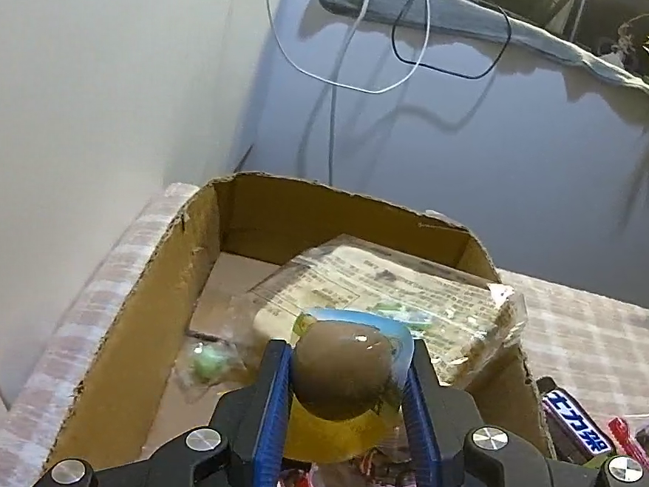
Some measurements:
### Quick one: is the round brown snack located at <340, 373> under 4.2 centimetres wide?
Yep

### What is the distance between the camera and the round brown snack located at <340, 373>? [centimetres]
About 10.4 centimetres.

